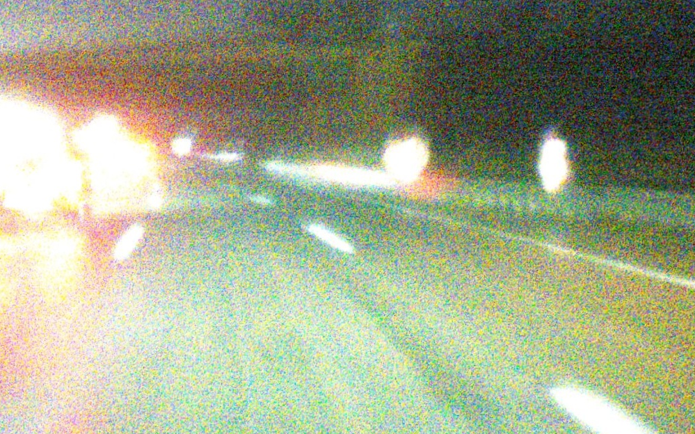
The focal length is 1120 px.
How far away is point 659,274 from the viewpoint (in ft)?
51.4

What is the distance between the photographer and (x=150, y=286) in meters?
13.2

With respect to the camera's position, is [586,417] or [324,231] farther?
[324,231]

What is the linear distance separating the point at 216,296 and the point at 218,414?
5770mm

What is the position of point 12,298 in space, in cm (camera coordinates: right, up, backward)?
(-357, -84, -1180)

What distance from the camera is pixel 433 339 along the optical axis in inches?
388

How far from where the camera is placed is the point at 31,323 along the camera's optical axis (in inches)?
392

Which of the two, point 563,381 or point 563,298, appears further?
point 563,298

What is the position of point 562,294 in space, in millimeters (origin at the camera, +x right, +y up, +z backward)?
(2452, -837, -13205)

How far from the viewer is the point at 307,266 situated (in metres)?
15.8

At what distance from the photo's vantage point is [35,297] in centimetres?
1189

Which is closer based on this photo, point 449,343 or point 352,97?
point 449,343

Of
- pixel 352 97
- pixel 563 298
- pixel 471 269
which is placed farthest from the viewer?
pixel 352 97

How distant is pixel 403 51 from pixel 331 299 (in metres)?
46.9

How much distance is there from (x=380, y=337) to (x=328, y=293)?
2982mm

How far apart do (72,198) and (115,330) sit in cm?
1117

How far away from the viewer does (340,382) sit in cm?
780

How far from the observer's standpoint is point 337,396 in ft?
24.2

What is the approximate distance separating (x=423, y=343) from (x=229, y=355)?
175 centimetres

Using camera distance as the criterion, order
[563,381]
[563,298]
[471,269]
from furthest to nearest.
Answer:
1. [471,269]
2. [563,298]
3. [563,381]

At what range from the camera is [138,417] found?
6.66 m

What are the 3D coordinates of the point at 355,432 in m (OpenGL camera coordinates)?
(0.04, -1.16, -6.41)

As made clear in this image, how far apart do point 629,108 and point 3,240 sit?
23.5 meters
